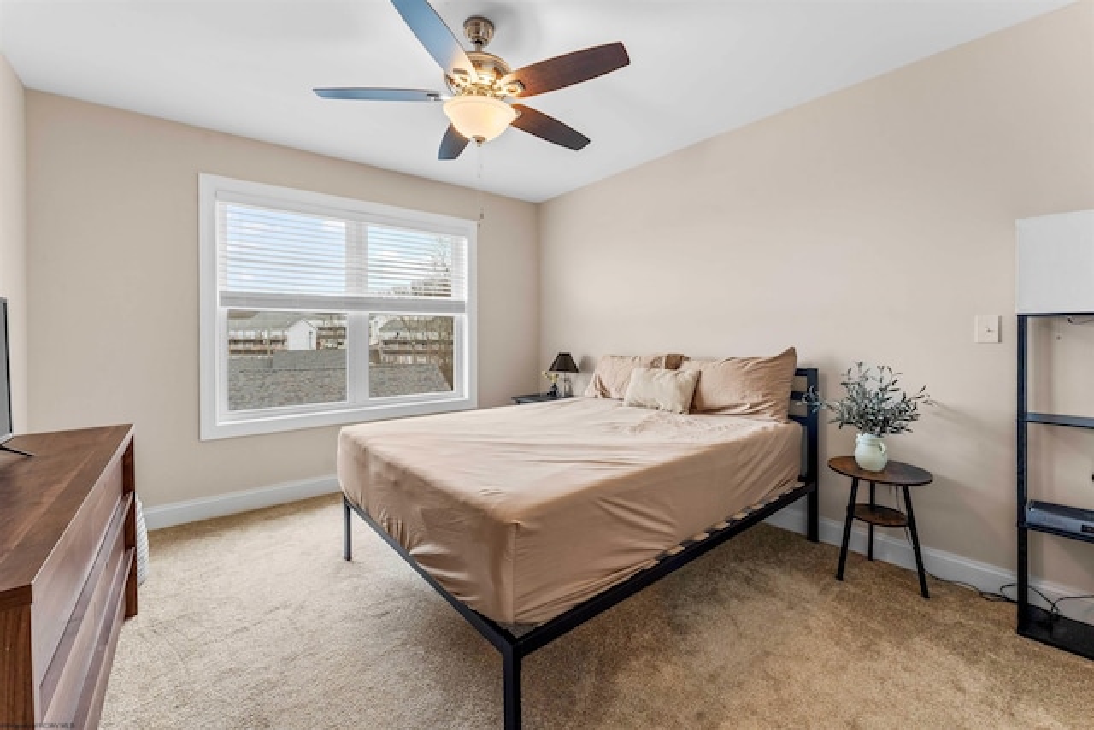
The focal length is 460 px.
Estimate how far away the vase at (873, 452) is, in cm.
223.6
